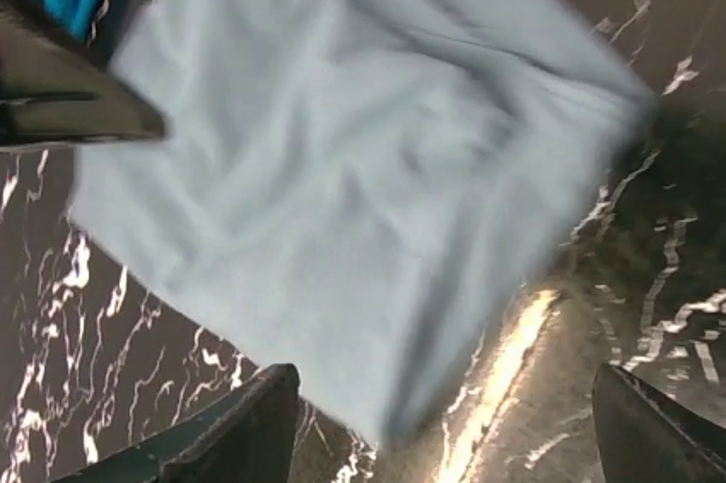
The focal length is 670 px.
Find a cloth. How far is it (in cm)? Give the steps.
Pixel: (385, 152)
Opposite edges: (152, 4), (538, 272)
Apparent span = √((538 − 152)² + (272 − 4)²) = 470 px
Real span ≈ 24.0 cm
Distance = focal length × real span / apparent span = 670 × 24.0 / 470 = 34.2 cm
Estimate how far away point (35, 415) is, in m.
0.543
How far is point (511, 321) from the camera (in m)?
0.336
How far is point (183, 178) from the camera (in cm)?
34.8
